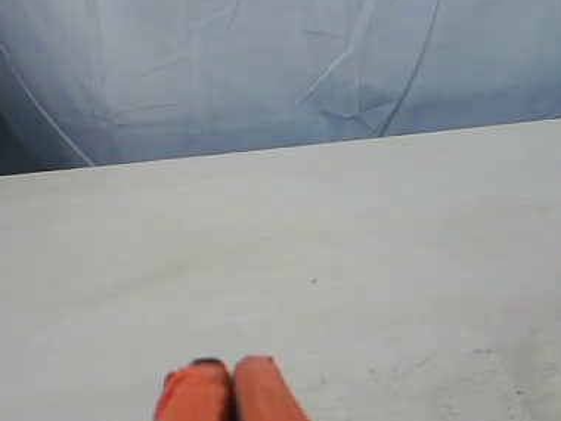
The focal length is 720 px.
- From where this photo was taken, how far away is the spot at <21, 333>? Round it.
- 46 cm.
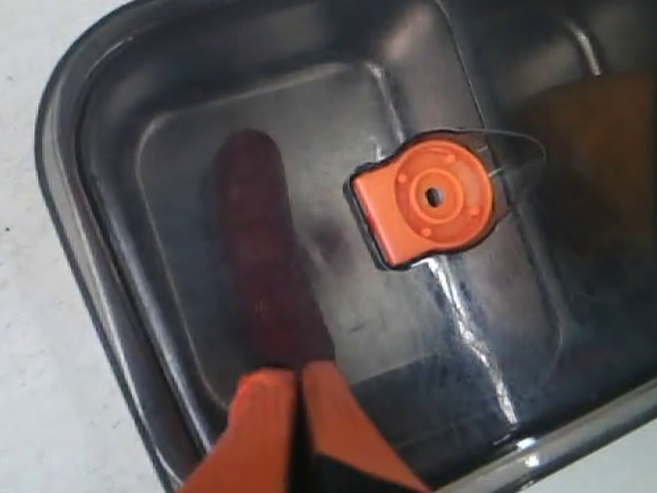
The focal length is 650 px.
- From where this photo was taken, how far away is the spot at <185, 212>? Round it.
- 23 cm.
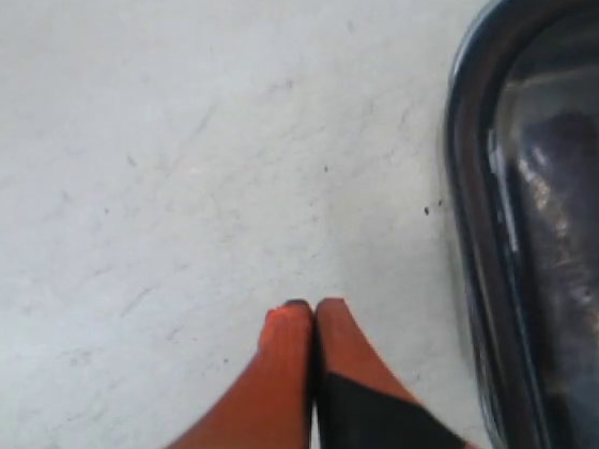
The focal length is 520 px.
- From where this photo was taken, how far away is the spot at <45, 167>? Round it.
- 20 cm.
